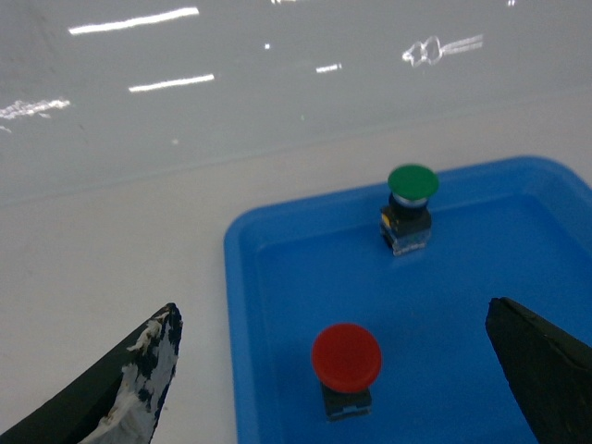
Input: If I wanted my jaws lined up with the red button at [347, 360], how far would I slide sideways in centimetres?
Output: right 1.5
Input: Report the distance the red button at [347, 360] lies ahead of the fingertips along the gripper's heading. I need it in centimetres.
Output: 6.1
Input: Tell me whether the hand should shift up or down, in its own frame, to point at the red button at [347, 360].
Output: down
